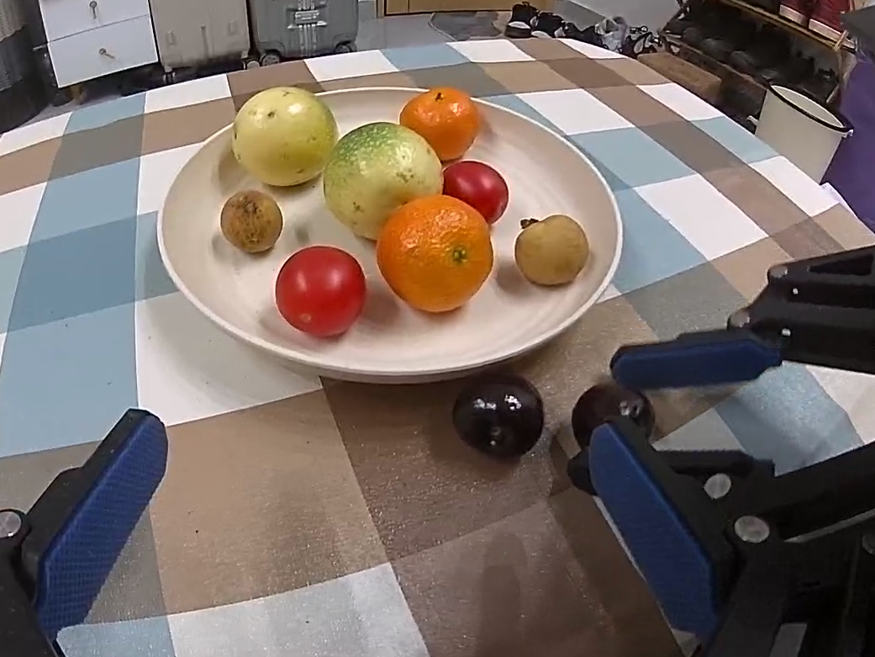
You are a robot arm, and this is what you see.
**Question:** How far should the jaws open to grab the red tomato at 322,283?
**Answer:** about 31 mm

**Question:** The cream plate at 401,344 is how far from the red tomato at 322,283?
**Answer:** about 38 mm

